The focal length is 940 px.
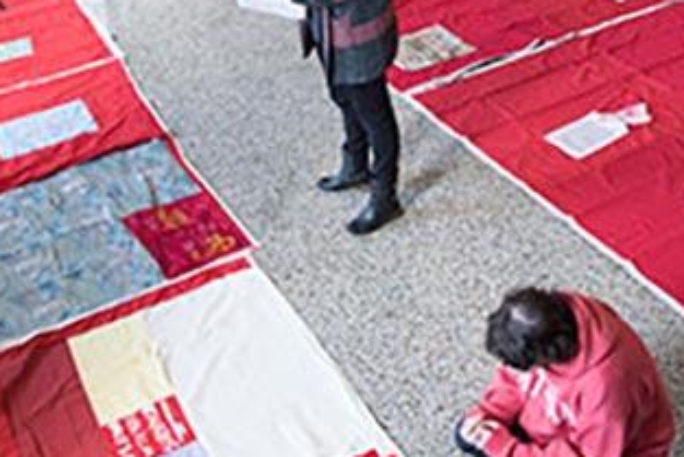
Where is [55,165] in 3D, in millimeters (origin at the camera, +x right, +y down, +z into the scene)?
(-1200, -268, 3918)

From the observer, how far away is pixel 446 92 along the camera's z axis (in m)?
4.15

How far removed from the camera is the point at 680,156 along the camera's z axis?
3591 mm

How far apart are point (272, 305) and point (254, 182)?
0.74 meters

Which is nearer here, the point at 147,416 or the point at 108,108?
the point at 147,416

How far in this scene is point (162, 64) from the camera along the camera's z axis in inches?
183

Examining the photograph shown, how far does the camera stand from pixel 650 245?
3.20m

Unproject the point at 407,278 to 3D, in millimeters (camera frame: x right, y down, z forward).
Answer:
(219, 165, 3199)

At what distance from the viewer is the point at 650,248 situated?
3.19 metres

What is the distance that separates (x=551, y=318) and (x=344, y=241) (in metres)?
1.55

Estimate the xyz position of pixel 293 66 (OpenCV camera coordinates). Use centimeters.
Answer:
(-23, -78, 450)

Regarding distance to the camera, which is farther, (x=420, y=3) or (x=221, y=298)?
(x=420, y=3)

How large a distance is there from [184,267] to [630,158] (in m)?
1.73

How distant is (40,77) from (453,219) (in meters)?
2.35

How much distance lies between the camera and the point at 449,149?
3800 mm

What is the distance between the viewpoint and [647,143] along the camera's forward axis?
368 cm

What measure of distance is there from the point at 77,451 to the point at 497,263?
147 centimetres

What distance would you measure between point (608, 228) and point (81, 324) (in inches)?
71.6

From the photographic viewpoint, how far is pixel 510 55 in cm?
437

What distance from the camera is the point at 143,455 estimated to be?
268 cm
